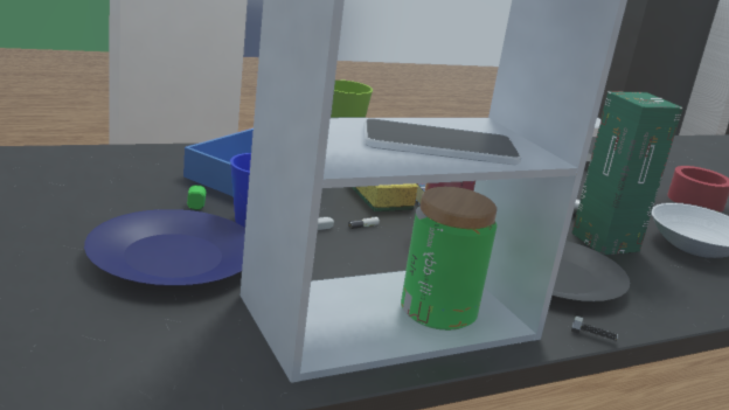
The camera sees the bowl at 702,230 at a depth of 45.6 inches.
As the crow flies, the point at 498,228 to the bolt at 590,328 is 5.9 inches.
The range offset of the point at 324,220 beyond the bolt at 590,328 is 6.6 inches.
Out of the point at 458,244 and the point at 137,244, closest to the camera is the point at 458,244.
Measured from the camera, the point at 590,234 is 42.1 inches away.
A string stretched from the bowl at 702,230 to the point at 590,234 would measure 8.7 inches.
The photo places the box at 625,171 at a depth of 39.4 inches.
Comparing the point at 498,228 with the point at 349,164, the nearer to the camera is the point at 349,164.
